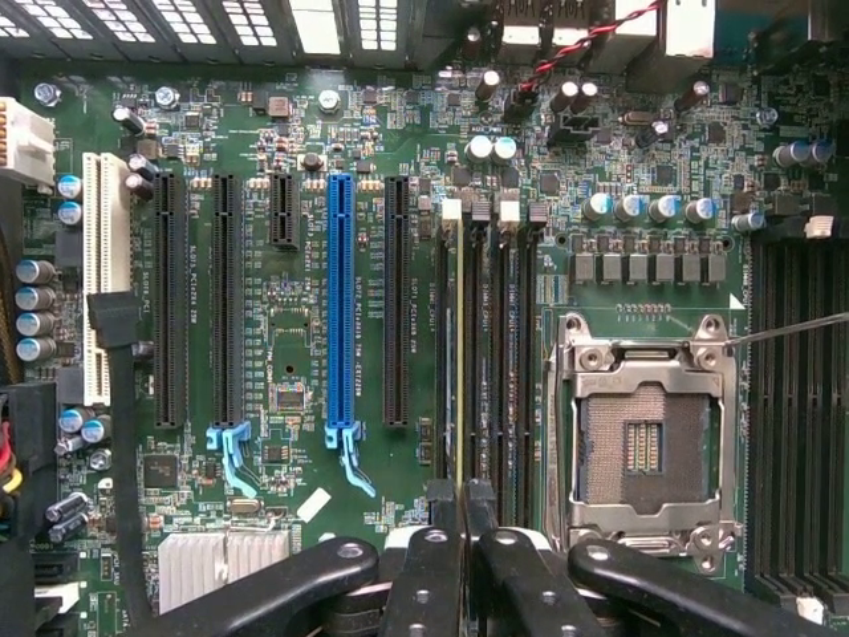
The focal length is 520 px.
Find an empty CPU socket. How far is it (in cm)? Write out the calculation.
Location: (645, 443)
Edges: (566, 441), (735, 445)
Size in the image = √((735 - 566)² + (445 - 441)²) = 169 px
Physical size ≈ 6.8 cm
Depth = focal length · physical size / size in the image = 520 · 6.8 / 169 = 20.9 cm
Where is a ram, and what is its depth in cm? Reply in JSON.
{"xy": [459, 347], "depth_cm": 18.6}
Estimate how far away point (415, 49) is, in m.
0.18
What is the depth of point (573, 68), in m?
0.20
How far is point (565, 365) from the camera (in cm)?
19.9
